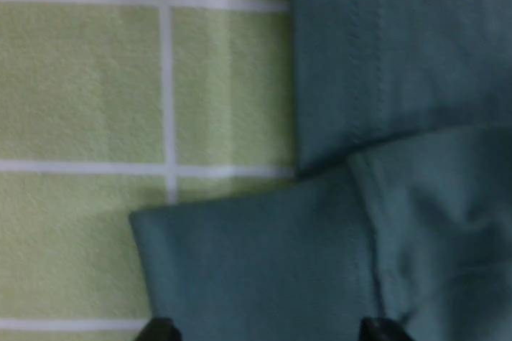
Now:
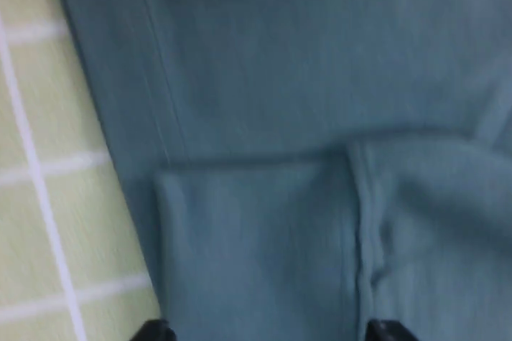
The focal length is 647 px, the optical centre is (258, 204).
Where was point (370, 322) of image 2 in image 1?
on the gripper
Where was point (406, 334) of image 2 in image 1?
on the gripper
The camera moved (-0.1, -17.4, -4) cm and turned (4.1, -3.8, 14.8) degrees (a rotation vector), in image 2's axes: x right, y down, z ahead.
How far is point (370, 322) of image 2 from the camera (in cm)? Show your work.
In image 1: it moves with the camera, so can't triangulate
Estimated depth ≈ 11.5 cm
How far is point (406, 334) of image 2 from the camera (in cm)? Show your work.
In image 1: it moves with the camera, so can't triangulate
Estimated depth ≈ 10.7 cm
